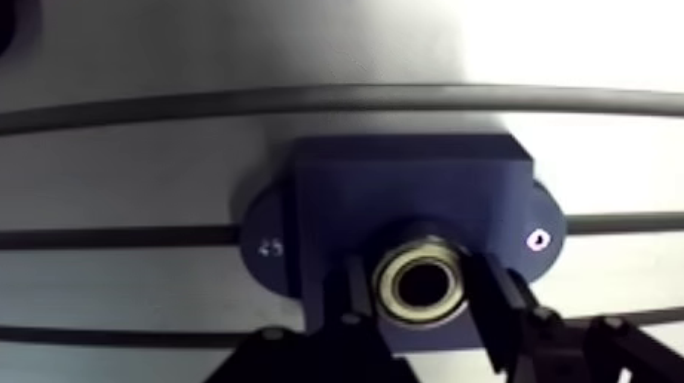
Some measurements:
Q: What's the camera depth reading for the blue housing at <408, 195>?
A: Roughly 177 mm from the viewpoint.
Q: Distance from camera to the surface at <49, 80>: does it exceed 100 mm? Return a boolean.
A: True
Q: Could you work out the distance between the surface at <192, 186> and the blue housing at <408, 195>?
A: Best guess: 78 mm.
